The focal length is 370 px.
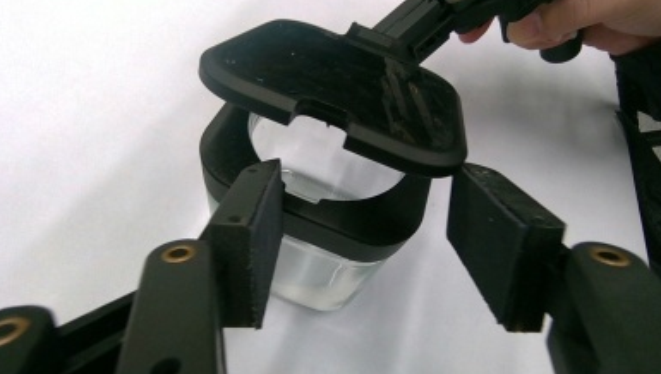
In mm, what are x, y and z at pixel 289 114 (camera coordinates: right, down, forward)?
(-12, -21, 109)

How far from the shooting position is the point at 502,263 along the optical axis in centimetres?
8.0

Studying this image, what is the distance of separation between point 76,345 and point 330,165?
0.17m

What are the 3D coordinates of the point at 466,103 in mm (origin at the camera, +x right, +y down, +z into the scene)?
(102, -62, 278)

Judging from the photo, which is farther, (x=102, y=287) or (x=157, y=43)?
(x=157, y=43)

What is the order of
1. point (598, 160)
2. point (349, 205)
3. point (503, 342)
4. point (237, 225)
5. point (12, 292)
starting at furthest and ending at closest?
point (598, 160), point (503, 342), point (12, 292), point (349, 205), point (237, 225)

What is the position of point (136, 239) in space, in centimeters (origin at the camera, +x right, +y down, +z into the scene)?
(-9.1, 2.5, 17.5)

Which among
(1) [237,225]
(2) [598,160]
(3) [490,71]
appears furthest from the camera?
(3) [490,71]

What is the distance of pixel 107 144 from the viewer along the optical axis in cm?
19.9

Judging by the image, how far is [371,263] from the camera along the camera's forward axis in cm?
11.9

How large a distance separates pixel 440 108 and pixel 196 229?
0.416 feet

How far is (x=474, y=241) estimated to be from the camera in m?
0.09

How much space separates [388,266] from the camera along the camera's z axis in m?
0.19

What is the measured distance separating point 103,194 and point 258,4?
0.638 ft

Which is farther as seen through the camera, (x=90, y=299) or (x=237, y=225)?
(x=90, y=299)

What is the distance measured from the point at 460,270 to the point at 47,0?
0.32 meters

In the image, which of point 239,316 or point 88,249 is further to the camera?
point 88,249

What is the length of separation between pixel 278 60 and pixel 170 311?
3.51 inches

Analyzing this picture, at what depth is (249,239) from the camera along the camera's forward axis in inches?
2.79

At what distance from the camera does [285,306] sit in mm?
171

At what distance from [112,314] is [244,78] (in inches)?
2.81

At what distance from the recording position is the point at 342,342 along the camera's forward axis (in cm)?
16.8

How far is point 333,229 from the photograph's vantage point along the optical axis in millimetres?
107
